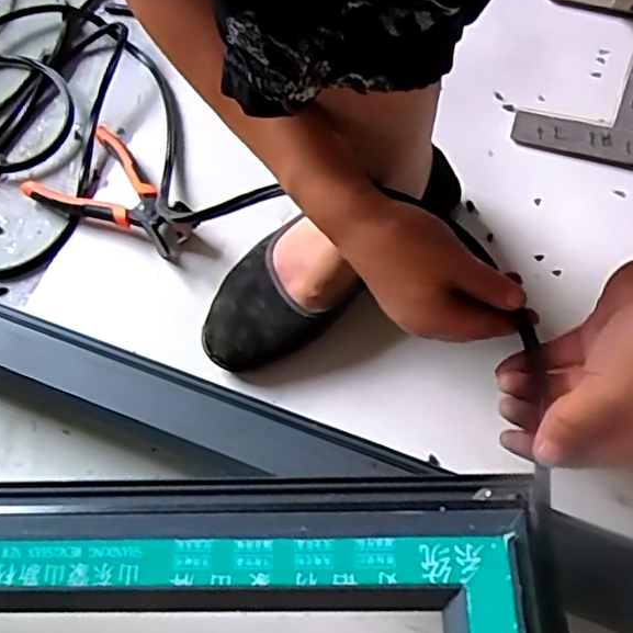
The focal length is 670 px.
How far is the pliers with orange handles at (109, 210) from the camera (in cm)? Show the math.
Edge pixels: (21, 182), (178, 253)
True size ≈ 15.7 cm
Apparent size = √((178 - 21)² + (253 - 182)²) = 172 px
Distance = focal length × true size / apparent size = 670 × 15.7 / 172 = 61.2 cm
